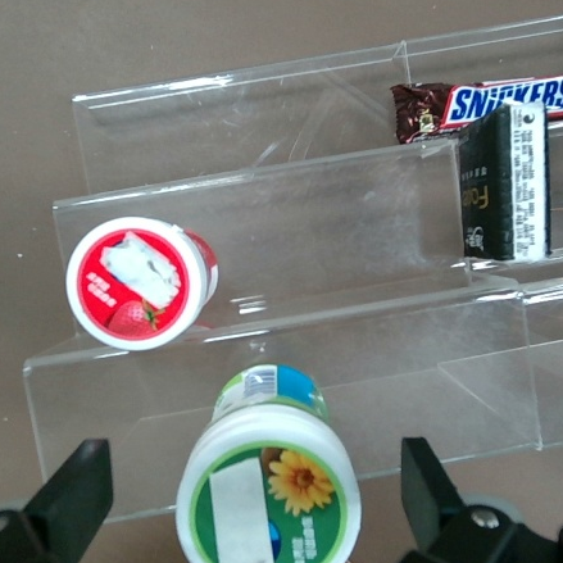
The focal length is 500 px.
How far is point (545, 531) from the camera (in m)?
0.391
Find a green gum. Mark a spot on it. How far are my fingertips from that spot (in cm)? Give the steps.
Where the fingertips would meet: at (258, 443), depth ≈ 15.5 cm
Green gum: at (268, 491), depth ≈ 14.0 cm
Ahead = object depth - fingertip depth = 14.0 - 15.5 = -1.5 cm
Right of the fingertips ≈ 0.4 cm
Down from the fingertips ≈ 0.9 cm
Straight-line distance = √(ahead² + right² + down²) = √((-1.5)² + 0.4² + 0.9²) = 1.8 cm
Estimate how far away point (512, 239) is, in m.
0.234
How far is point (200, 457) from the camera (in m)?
0.141
